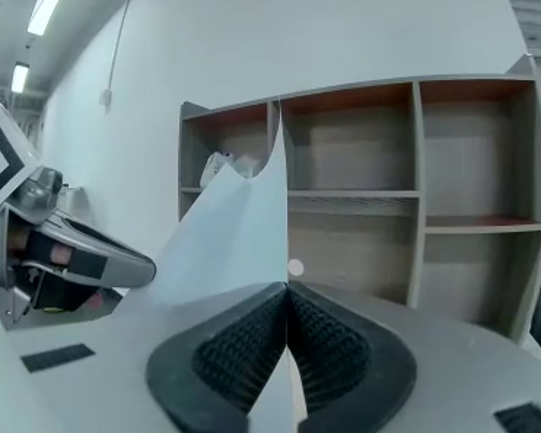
In the actual world, the spot at (x=339, y=16) is how far from the spot at (x=286, y=127)? Give it in centimetres.
=> 37.5 cm
distance camera the spot at (x=244, y=75)
Give it in centimetres.
=> 62.8 cm
Would you say the spot at (x=339, y=16) sits under 30 cm away from the camera? True or false?
=> False
How far back from the lens is the spot at (x=114, y=279)? Give it in centimetres.
=> 16.0 cm
What's the camera's distance to the spot at (x=104, y=263)? Give it in centimetres.
=> 15.1 cm
Of the two, the spot at (x=286, y=127) and the spot at (x=439, y=83), which is closest to the camera?
=> The spot at (x=439, y=83)
The spot at (x=365, y=114) is how far from the camera? Give it in centimetres.
=> 46.9 cm
